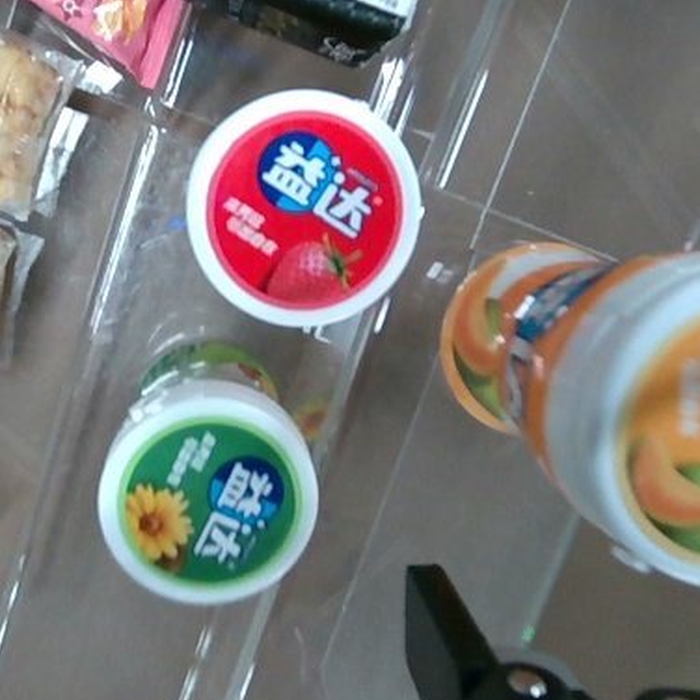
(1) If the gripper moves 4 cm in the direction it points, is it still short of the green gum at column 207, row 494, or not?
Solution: nope
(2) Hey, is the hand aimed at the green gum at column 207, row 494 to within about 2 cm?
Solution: yep
